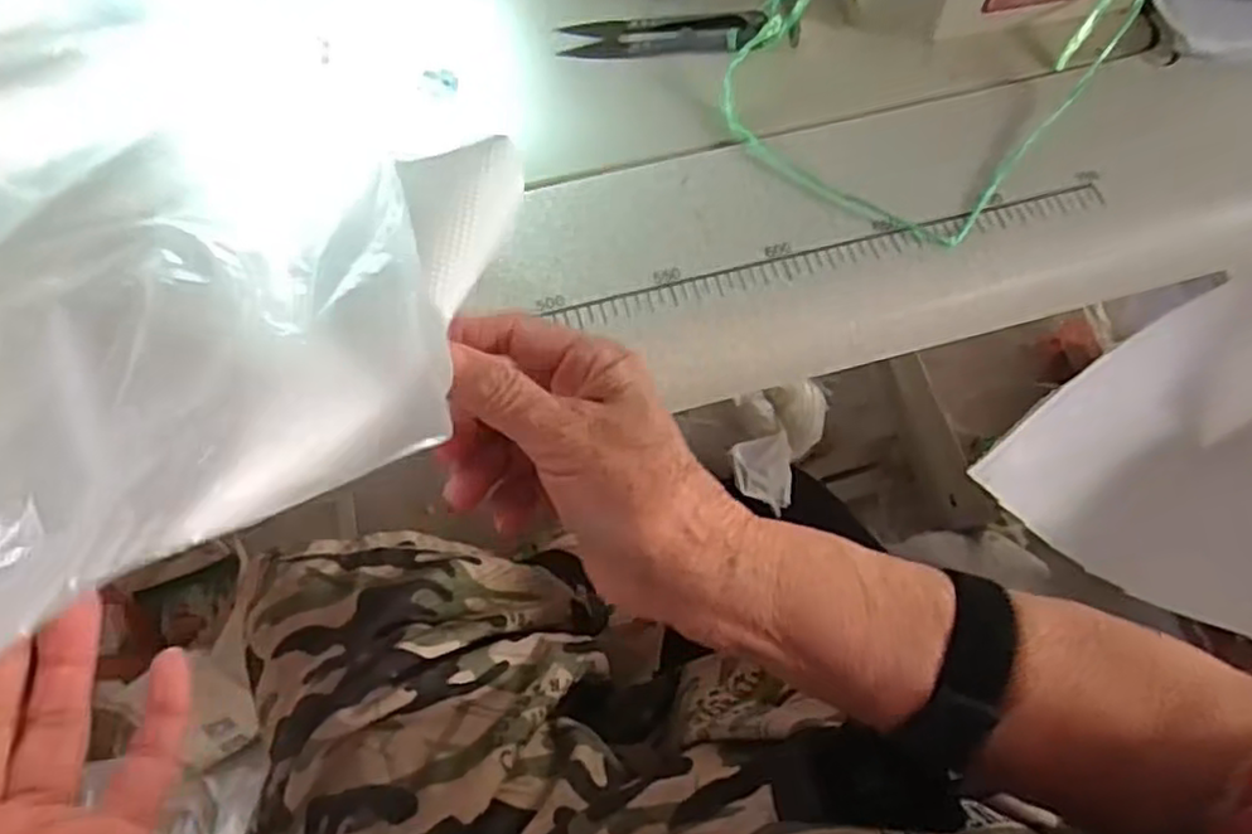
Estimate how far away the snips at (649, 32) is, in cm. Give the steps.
Edges: (558, 34), (767, 19)
Actual span ≈ 10.2 cm
Span in pixels = √((767 - 558)² + (34 - 19)²) = 210 px
Focal length ≈ 850 px
Depth = focal length · actual span / span in pixels = 850 · 10.2 / 210 = 41.3 cm
